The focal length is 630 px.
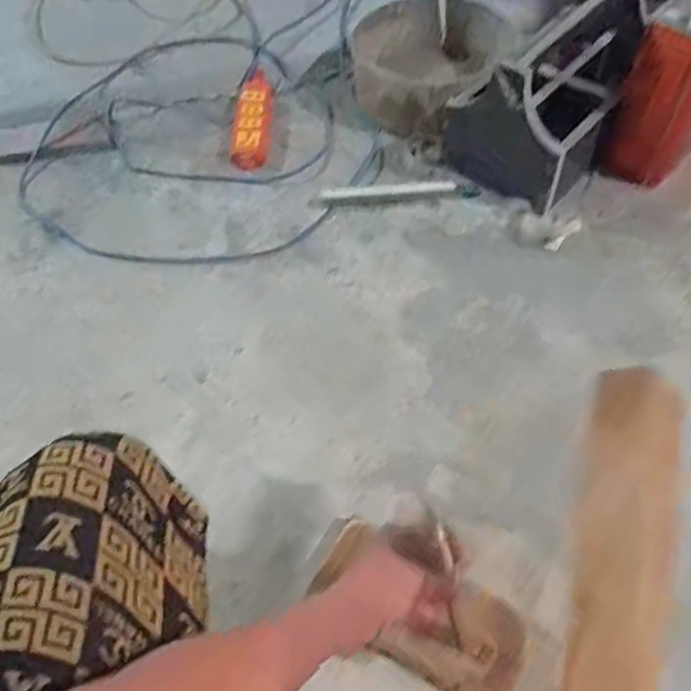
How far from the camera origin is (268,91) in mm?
1169

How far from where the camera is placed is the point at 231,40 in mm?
1228

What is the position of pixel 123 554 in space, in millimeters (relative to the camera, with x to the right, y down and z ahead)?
(-140, 131, 397)

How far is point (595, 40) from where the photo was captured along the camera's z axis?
3.324 ft

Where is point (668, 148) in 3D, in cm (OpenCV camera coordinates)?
(50.3, -30.8, 98.1)

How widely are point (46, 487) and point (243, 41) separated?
1079 mm

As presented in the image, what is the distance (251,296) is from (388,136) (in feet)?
1.389

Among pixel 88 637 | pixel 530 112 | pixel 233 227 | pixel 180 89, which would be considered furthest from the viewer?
pixel 180 89

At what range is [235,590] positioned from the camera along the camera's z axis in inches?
26.32

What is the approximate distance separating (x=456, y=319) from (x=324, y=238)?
0.819 ft

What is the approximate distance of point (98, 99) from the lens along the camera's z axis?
1.176m

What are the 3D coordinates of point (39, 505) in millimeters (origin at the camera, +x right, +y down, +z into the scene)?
(-191, 100, 394)

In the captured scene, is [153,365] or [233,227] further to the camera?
[233,227]

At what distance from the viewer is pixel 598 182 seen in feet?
3.331

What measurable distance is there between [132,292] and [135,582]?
0.601m

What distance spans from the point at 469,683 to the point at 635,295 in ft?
1.837

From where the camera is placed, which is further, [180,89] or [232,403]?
[180,89]

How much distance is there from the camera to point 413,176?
1038 millimetres

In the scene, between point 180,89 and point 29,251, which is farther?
point 180,89

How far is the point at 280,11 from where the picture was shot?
1265 mm

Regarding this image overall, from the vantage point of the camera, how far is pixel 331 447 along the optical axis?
2.504ft

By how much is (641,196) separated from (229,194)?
66.8cm

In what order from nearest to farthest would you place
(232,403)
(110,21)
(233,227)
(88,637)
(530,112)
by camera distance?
(88,637) < (232,403) < (530,112) < (233,227) < (110,21)
